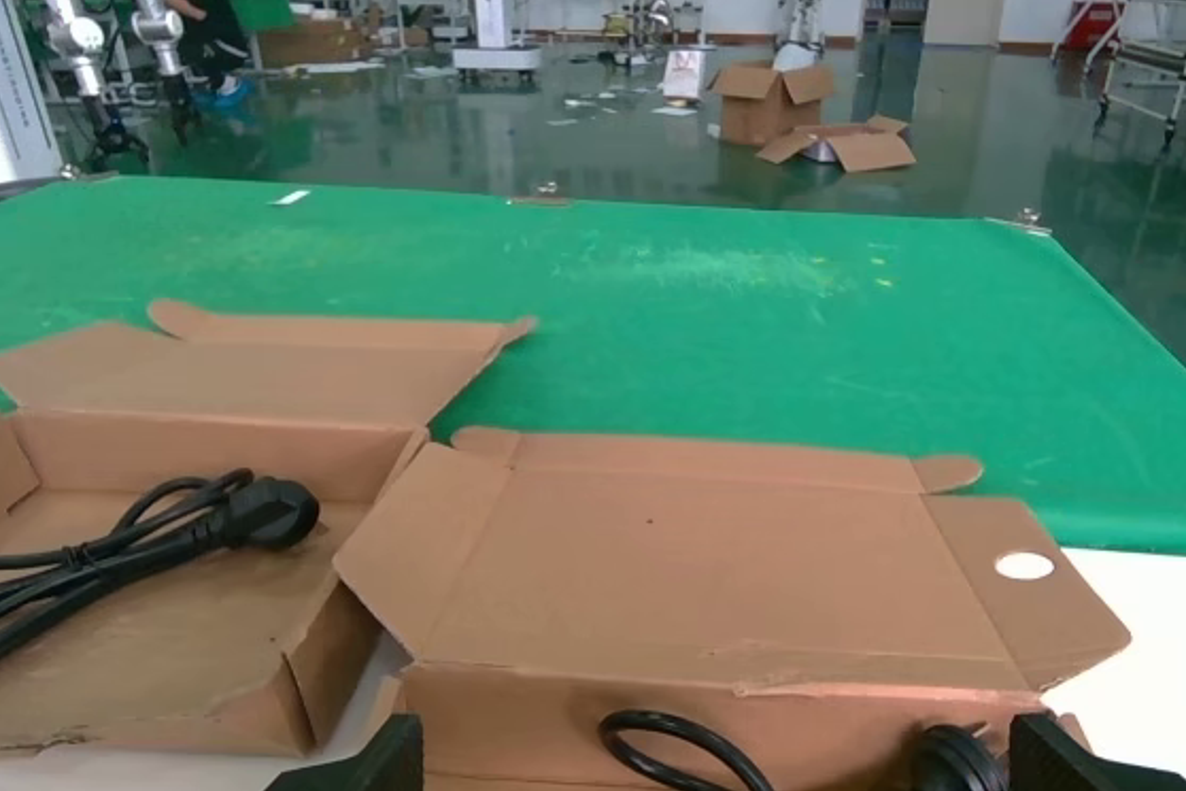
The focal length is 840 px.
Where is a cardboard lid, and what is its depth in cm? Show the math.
Location: (732, 564)
Opposite edges: (348, 542), (1088, 590)
Apparent span = √((1088 - 348)² + (590 - 542)²) = 742 px
Real span ≈ 31.5 cm
Distance from the camera = focal length × real span / apparent span = 840 × 31.5 / 742 = 35.7 cm
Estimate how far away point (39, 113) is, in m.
2.46
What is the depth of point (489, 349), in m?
0.61
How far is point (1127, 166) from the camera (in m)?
3.58
